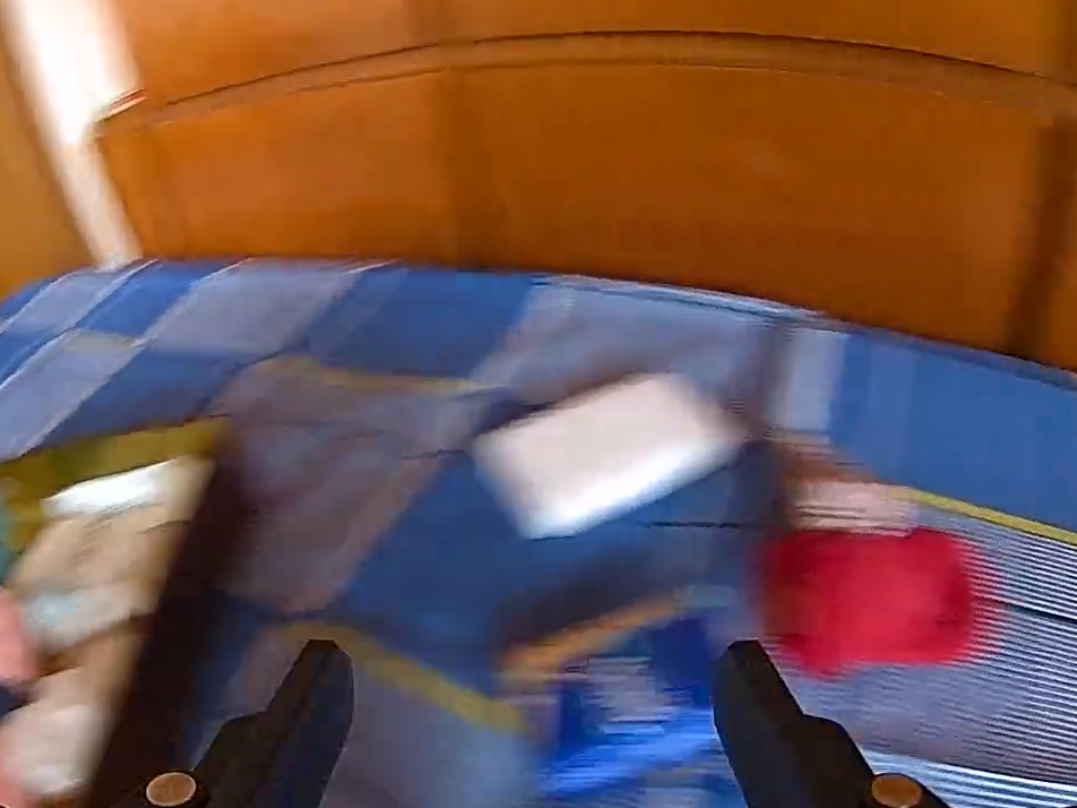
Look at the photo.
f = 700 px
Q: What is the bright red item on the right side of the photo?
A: It is a blurred, bright red object with rounded corners, and its exact identity cannot be determined.
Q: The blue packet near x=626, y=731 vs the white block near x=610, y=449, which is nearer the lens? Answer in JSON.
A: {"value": "blue packet"}
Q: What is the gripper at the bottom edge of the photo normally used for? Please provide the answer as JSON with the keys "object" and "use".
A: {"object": "gripper", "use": "grasping and holding objects"}
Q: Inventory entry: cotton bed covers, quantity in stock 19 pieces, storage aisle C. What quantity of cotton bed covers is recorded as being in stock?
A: 19 pieces
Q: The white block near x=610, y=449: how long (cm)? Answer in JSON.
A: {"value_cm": 10.9}
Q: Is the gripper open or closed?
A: The gripper is open.
